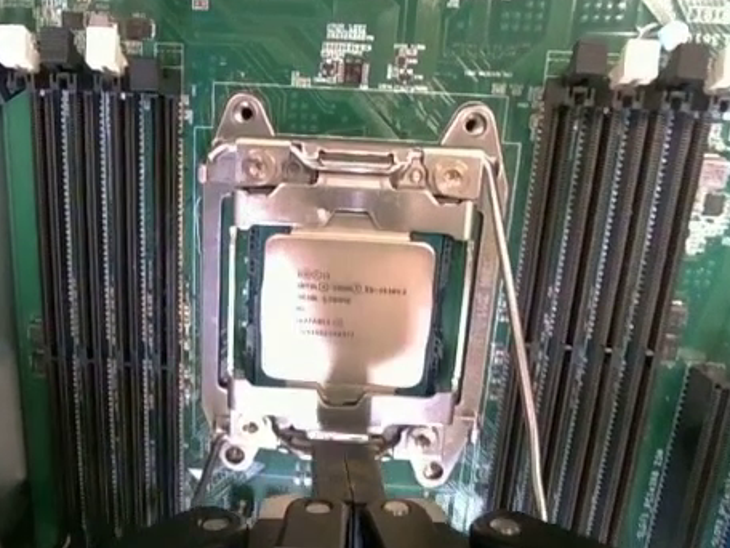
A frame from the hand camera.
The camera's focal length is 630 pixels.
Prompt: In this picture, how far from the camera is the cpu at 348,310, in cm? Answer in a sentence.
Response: The camera sees the cpu at 348,310 at a depth of 16.0 cm.

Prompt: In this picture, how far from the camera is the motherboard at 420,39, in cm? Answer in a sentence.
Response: The camera sees the motherboard at 420,39 at a depth of 15.0 cm.

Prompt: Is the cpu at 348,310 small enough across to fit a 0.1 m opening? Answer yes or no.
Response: yes

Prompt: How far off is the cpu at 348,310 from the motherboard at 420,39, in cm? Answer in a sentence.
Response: The real-world distance between the motherboard at 420,39 and the cpu at 348,310 is approximately 6.8 cm.

